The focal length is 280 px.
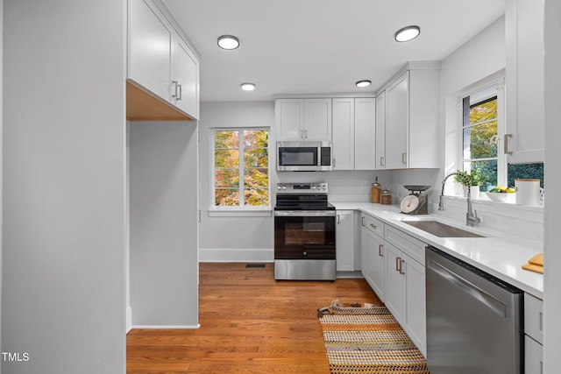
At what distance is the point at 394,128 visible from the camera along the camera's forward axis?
3.14 metres

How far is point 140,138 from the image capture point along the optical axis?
226 centimetres

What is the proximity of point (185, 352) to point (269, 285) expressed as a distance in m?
1.35

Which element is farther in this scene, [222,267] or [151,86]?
[222,267]

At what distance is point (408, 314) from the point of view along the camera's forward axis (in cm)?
205

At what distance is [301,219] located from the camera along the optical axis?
11.0 ft

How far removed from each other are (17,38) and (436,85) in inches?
123

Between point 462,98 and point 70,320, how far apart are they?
130 inches

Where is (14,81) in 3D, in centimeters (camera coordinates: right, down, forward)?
(-122, -49, 128)

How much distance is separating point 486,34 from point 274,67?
1749mm

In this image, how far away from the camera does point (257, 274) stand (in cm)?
354

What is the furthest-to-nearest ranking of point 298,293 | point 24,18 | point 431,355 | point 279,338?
point 298,293 > point 279,338 > point 431,355 > point 24,18

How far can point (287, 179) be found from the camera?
3996mm

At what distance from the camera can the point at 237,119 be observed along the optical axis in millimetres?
4035

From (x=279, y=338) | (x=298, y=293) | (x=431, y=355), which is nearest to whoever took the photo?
(x=431, y=355)

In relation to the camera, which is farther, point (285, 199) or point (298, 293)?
point (285, 199)

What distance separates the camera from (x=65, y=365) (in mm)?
1305

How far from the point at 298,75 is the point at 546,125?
8.92 feet

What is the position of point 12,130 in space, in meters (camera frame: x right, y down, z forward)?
(-1.24, -0.26, 1.28)

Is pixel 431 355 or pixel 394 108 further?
pixel 394 108

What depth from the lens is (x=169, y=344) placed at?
6.81 ft

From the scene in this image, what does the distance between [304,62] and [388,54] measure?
76cm

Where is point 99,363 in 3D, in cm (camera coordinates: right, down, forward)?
(-85, 82, 130)
